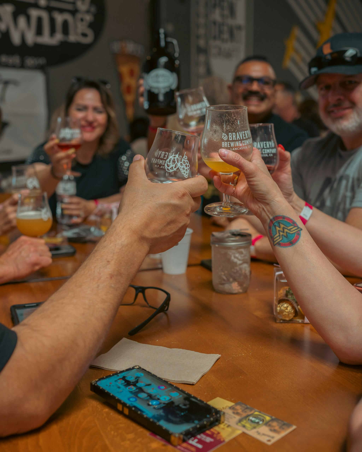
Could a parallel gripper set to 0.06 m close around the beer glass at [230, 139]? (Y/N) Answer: N.
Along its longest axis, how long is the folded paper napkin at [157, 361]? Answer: Approx. 0.157 m.
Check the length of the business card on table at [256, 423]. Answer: Approx. 0.081 m.
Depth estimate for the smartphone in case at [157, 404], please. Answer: Approx. 0.801 m.
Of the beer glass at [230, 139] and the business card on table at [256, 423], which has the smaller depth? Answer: The business card on table.
